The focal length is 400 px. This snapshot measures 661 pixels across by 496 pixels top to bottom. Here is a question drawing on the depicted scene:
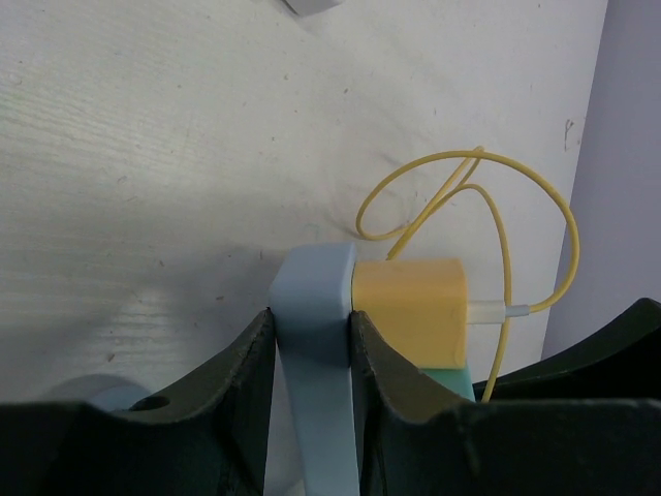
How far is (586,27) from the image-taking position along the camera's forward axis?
0.56 m

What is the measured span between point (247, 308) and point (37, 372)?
0.09 meters

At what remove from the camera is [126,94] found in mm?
145

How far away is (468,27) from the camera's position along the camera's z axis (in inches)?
12.61

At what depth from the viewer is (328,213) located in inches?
9.15

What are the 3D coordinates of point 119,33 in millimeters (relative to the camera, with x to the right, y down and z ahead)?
(-77, -77, 140)

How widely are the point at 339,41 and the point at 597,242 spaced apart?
24.64 inches

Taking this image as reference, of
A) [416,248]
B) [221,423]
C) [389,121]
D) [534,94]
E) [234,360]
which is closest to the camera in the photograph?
[221,423]

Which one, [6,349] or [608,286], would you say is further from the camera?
[608,286]

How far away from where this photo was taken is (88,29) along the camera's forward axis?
134 millimetres

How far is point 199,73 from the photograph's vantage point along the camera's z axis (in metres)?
0.16

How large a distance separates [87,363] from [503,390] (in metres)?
0.18

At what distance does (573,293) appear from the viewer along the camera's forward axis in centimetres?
67.6

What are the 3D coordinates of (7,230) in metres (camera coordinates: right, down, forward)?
(-0.104, -0.006, 0.126)

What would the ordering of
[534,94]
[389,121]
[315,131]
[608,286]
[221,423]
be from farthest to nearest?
[608,286], [534,94], [389,121], [315,131], [221,423]

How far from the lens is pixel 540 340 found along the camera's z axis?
2.062ft

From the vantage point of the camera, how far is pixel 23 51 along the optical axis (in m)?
0.12

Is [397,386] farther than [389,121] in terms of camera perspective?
No

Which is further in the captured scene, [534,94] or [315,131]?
[534,94]

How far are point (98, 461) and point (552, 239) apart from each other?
0.64m

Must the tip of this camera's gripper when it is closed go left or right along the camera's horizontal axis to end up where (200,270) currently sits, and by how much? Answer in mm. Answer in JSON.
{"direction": "left", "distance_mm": 52}

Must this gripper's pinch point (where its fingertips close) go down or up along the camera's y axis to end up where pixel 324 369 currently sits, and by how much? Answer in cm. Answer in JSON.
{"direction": "down", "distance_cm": 1.8}

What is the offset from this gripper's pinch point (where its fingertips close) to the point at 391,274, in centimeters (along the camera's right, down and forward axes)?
(2.9, -1.6, 0.5)

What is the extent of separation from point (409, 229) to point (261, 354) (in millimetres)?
170

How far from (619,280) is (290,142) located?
651 mm

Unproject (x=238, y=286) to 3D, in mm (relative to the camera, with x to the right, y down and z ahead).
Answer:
(-48, 17, 193)

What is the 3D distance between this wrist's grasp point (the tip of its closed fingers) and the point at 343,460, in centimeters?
6.6
